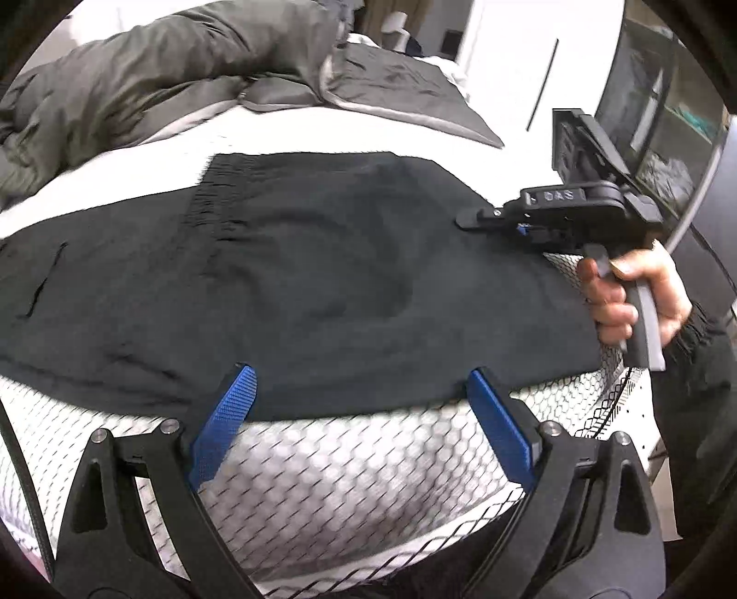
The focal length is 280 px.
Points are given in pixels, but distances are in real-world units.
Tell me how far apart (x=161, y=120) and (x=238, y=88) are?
0.235 m

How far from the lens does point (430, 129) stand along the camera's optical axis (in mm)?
619

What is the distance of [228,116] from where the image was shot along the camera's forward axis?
0.530 metres

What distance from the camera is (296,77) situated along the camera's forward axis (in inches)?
21.42

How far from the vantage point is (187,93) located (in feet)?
1.485

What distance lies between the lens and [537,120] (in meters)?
1.468

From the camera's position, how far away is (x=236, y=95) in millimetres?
559

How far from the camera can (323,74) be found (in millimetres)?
542

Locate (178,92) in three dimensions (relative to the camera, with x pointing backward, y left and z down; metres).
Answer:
(-0.436, 0.429, -0.476)

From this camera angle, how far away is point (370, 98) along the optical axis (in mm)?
610

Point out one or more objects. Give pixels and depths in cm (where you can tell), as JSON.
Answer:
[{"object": "crumpled grey-green duvet", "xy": [138, 69]}, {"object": "white honeycomb-patterned mattress", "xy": [350, 470]}, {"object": "dark pillow", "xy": [396, 83], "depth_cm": 73.3}]

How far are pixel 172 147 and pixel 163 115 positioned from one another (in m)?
0.145

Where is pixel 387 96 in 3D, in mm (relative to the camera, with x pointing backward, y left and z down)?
(-641, -71, -540)
